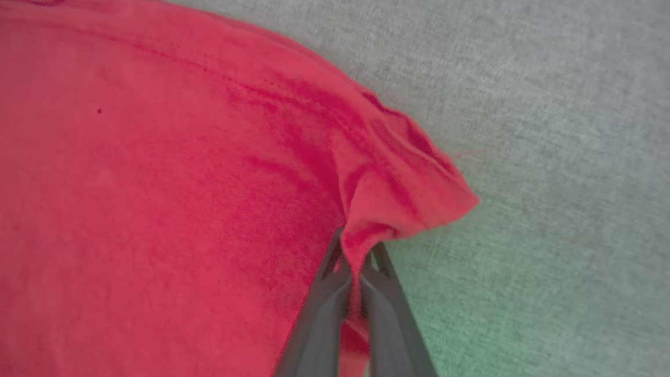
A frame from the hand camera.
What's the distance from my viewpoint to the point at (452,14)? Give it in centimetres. I'd say 10.3 centimetres.
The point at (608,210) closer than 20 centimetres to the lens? Yes
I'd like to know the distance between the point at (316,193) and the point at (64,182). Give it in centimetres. Roughly 10.3 centimetres.
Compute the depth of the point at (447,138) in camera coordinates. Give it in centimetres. 10.1 centimetres or so.
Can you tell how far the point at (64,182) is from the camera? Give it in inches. About 4.6 inches from the camera.
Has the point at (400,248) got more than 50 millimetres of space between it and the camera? Yes
